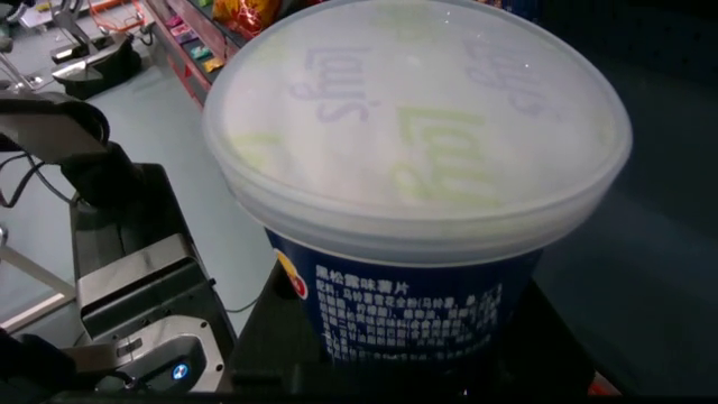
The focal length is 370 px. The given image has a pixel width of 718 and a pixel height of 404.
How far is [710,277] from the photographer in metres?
0.206

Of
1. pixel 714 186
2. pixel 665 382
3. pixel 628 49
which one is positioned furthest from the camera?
pixel 628 49

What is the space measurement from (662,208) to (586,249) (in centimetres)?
6.6

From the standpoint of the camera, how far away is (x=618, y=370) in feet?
0.596

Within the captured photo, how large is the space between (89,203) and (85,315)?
167 mm

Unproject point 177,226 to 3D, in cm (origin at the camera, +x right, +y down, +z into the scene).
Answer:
(-24.3, 3.2, 49.9)

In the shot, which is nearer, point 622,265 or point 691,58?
point 622,265

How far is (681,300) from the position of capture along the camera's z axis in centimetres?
20.0

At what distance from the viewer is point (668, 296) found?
0.202m

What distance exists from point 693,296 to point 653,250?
0.103 feet

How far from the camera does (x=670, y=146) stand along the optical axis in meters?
0.278

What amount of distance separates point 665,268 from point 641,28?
0.248 m

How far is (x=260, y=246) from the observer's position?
1323 mm

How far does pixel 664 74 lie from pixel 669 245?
0.648 ft

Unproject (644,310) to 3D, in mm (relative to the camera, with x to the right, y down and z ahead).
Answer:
(158, 59, 199)

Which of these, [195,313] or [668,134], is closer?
[668,134]

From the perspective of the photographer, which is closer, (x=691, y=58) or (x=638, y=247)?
(x=638, y=247)

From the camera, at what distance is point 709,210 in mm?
236

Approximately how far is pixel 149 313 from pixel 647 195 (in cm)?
50.3

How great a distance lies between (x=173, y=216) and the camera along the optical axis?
51.2 cm

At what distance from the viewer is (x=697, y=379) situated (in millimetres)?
175

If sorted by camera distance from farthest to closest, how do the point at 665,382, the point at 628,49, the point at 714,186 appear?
1. the point at 628,49
2. the point at 714,186
3. the point at 665,382

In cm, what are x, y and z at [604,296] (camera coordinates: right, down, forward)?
(14.1, 5.3, 20.7)
